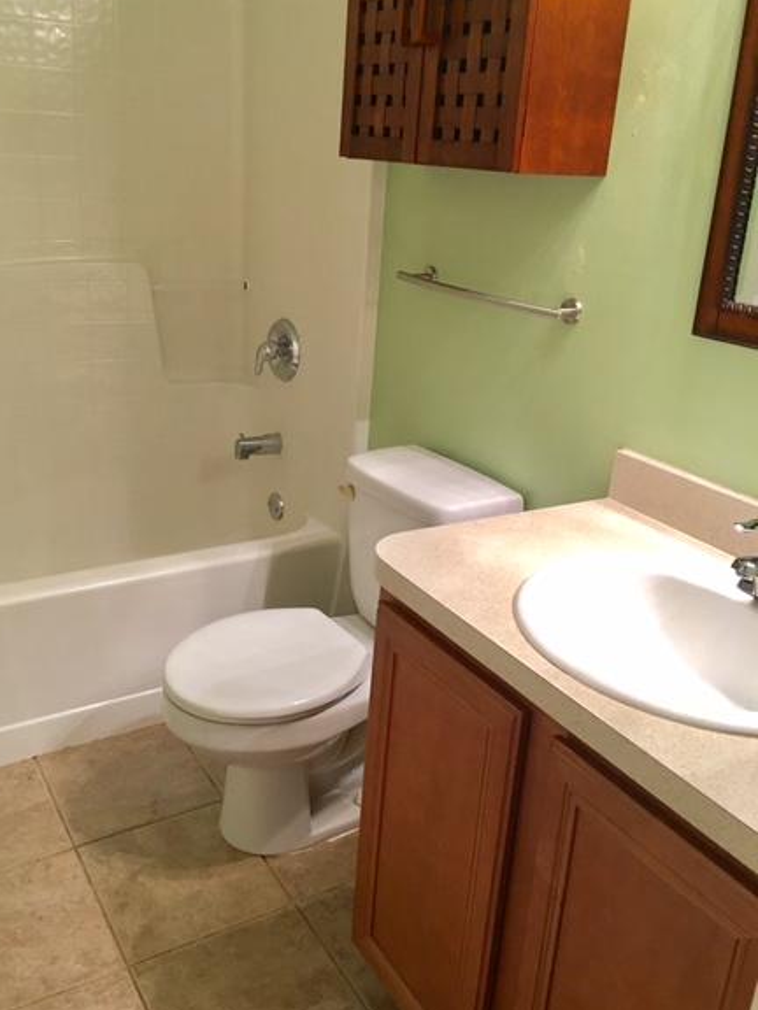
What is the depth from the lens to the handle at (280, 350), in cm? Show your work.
Edges: (282, 318), (283, 382)
Real size across the line of sight ≈ 18.5 cm
Size in pixels = √((283 - 282)² + (382 - 318)²) = 64 px
Focal length ≈ 940 px
Depth = focal length · real size / size in pixels = 940 · 18.5 / 64 = 271.7 cm
